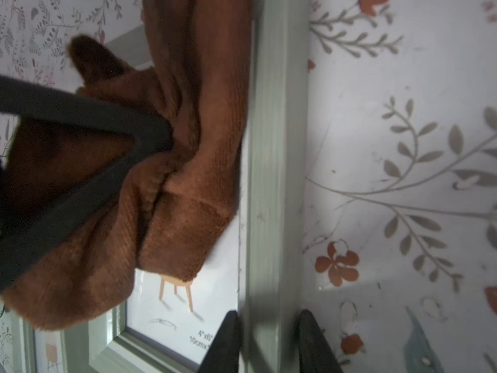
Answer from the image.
Prompt: How far apart are the jaw tips and the cloth at (156, 229)?
(A) 61 mm
(B) 103 mm
Response: (A)

